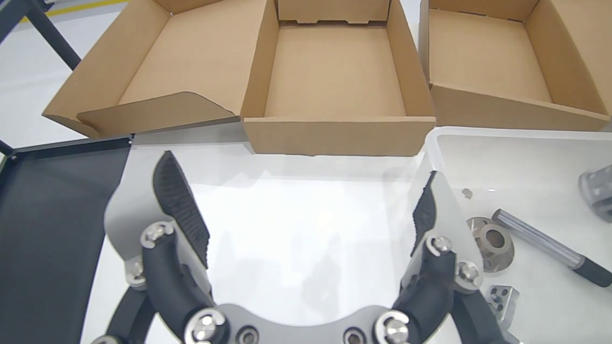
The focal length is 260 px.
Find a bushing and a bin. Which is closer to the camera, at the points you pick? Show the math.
Bushing: at (488, 240), depth: about 25.9 cm
Bin: at (432, 138), depth: about 23.1 cm
Comparison: 23.1 < 25.9
Closer: bin
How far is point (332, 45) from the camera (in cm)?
44.2
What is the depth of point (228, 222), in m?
0.291
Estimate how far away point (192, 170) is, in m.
0.332
